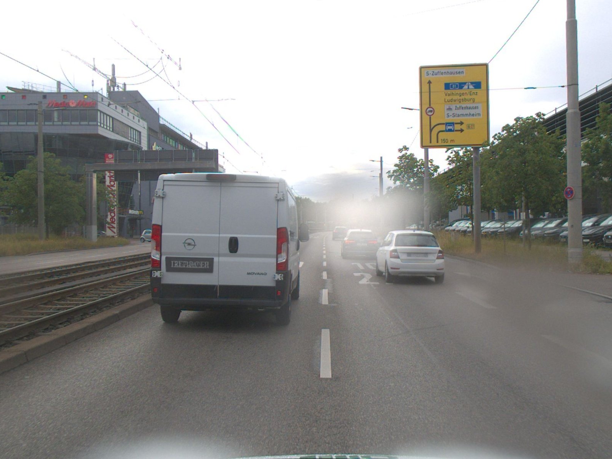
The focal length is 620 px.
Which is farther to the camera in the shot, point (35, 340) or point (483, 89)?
point (483, 89)

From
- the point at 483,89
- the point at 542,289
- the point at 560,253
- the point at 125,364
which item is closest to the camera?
the point at 125,364

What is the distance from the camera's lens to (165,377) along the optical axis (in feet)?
20.2

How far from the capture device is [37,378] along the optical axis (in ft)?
20.0

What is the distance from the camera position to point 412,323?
9.73 m

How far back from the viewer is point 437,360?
7.13m

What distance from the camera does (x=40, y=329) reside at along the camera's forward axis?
28.9ft

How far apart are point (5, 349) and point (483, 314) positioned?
7.64 meters

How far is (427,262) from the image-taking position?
16.5m

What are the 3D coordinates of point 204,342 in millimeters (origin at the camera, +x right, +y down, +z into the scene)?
(-1323, 1401, 8074)

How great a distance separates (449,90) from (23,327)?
80.4 ft

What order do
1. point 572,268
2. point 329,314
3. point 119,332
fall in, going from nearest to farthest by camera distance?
point 119,332, point 329,314, point 572,268

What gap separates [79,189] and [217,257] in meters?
51.4

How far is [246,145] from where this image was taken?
27.0 feet

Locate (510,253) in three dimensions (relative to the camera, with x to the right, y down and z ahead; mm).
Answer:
(8407, 929, 25300)

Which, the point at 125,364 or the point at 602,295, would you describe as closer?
the point at 125,364

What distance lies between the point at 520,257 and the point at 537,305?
1156 cm

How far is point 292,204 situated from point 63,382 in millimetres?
4736

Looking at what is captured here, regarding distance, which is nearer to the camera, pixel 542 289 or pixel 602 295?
pixel 602 295

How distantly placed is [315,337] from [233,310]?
3.87 feet

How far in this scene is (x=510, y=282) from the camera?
1741cm

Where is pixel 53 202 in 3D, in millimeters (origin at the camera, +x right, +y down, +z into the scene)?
(-21749, -2200, 53594)

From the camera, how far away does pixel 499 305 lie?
1232 centimetres
